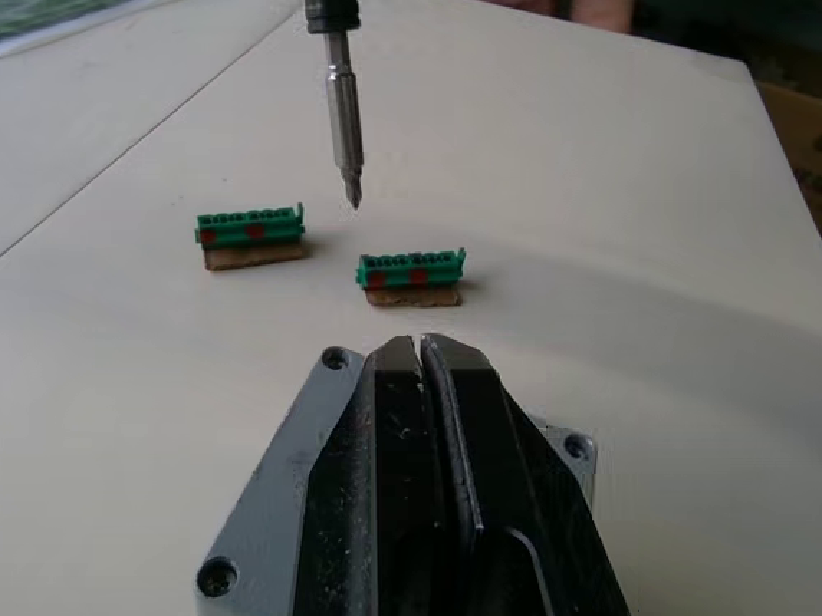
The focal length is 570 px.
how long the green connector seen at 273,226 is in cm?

4.6

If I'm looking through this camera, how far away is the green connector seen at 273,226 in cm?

24.5

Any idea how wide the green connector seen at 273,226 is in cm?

1.5

